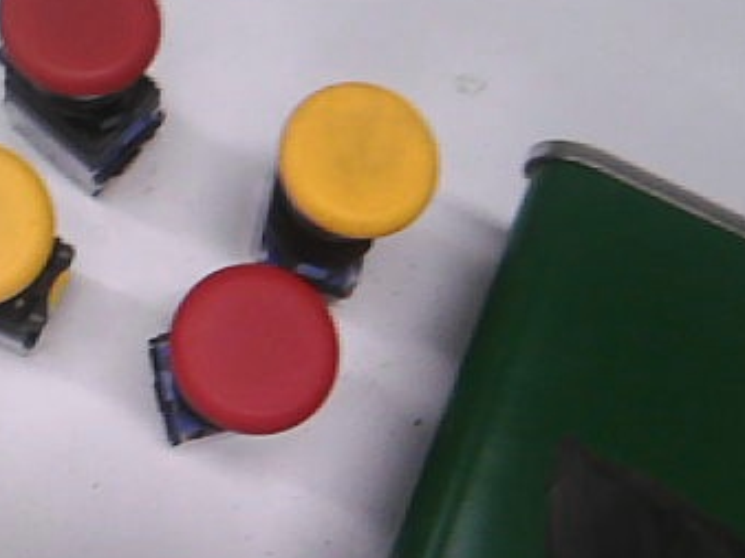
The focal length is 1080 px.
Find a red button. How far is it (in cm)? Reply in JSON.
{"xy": [254, 347], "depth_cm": 23.7}
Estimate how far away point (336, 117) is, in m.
0.253
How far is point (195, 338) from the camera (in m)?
0.236
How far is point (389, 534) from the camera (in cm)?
30.4
